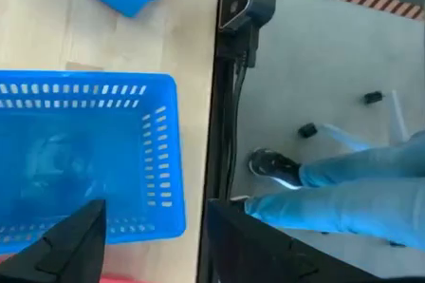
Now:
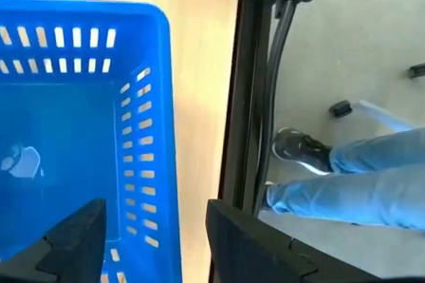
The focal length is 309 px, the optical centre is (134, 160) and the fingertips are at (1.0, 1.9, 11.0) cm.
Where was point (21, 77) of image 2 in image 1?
[82, 109]
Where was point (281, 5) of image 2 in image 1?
[238, 67]
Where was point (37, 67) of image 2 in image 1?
[93, 104]
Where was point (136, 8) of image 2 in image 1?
[155, 76]
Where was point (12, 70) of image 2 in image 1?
[78, 106]
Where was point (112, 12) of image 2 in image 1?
[141, 78]
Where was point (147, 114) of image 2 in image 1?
[163, 132]
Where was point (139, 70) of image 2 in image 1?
[158, 107]
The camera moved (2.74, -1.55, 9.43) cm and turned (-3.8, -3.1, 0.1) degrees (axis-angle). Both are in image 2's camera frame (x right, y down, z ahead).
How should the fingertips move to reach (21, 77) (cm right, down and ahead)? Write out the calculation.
In image 1: (82, 109)
Lens distortion: small
With the camera's turn undone = (82, 109) rotated by (3.8, 3.1, -0.1) degrees = (98, 88)
Parallax in x = 98 - 21 = 77 px
Pixels from centre = 98 - 134 = -36 px
Depth = (focal length * move right - pixels from centre * move ahead) / parallax = (309 * 2.74 - (-36) * 9.43) / 77 = (846.66 - (-339.48)) / 77 = 1186.14 / 77 = 15.4 cm
Right of the camera = (x - centre x) * depth / focal length = (21 - 134) * 15.4 / 309 = -5.6 cm
Down from the camera = (y - centre y) * depth / focal length = (77 - 160) * 15.4 / 309 = -4.1 cm
From the fingertips = (right, down, depth) - fingertips = (-5.6, -4.1, 15.4) - (1.0, 1.9, 11.0) = (-6.6, -6.0, 4.4) cm
Between the fingers? no
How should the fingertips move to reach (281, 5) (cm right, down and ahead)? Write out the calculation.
In image 1: (238, 67)
Lens distortion: small
With the camera's turn undone = (238, 67) rotated by (3.8, 3.1, -0.1) degrees = (259, 42)
Parallax in y = 42 - 5 = 37 px
Pixels from centre = 42 - 160 = -118 px
Depth = (focal length * move down - pixels from centre * move ahead) / parallax = (309 * (-1.55) - (-118) * 9.43) / 37 = (-478.95 - (-1112.74)) / 37 = 633.79 / 37 = 17.1 cm
Right of the camera ~ 8.3 cm
Down from the camera ~ -8.7 cm
From the fingertips = (right, down, depth) - fingertips = (8.3, -8.7, 17.1) - (1.0, 1.9, 11.0) = (7.3, -10.6, 6.1) cm
Between the fingers? no
